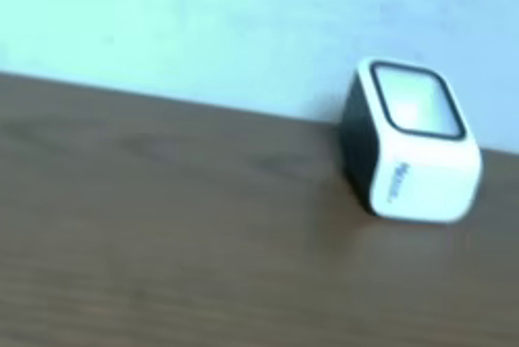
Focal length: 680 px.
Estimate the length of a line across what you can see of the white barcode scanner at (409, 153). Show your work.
Actual size ≈ 12.9 cm
Endpoints: (401, 219), (420, 66)
Size in the image = √((420 - 401)² + (219 - 66)²) = 154 px
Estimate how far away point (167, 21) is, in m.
0.577
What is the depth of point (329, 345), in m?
0.383
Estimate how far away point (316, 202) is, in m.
0.521
